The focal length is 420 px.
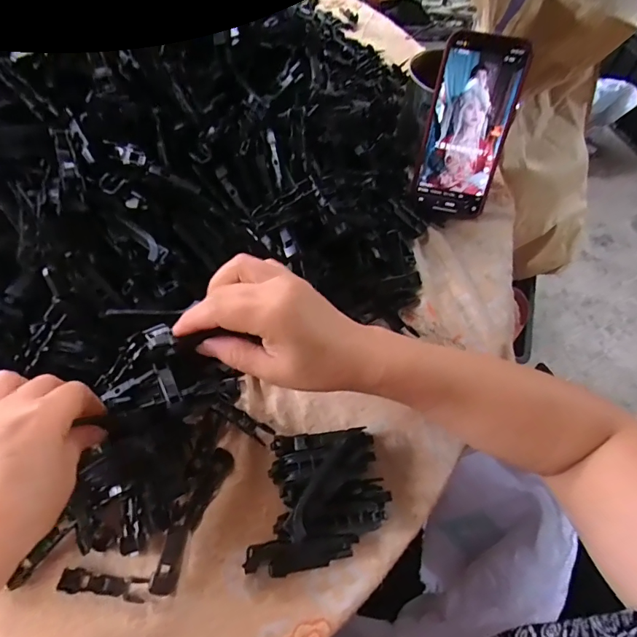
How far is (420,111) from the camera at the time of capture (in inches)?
16.63

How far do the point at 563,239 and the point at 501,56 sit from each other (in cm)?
54.4

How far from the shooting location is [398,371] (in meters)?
0.28

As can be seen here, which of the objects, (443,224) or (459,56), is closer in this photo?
(459,56)

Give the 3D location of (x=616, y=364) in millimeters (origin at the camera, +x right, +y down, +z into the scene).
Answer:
(806, 125, 1144)

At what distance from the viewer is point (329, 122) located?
0.36 metres

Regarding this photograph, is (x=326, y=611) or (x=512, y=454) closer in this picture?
(x=326, y=611)

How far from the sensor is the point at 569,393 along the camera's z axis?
326 mm

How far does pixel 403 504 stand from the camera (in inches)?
12.33

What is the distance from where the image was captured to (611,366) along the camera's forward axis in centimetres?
114.1

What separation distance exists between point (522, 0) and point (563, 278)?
33.52 inches

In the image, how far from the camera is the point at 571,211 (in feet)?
2.53

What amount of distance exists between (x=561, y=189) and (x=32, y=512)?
2.786 feet

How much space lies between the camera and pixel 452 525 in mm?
599

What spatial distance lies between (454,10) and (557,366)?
1.27 meters

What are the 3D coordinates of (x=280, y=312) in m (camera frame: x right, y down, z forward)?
(-0.023, -0.004, 0.261)

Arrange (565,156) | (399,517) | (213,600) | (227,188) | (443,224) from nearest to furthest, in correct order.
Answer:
(213,600)
(399,517)
(227,188)
(443,224)
(565,156)

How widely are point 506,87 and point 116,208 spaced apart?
34.2 cm

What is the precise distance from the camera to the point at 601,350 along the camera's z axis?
113.0cm

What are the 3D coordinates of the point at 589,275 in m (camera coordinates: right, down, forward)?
(0.743, -0.119, 1.159)

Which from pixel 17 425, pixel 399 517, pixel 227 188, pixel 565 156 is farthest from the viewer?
pixel 565 156

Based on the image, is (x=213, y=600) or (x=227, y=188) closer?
(x=213, y=600)

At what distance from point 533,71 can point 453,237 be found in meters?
0.41
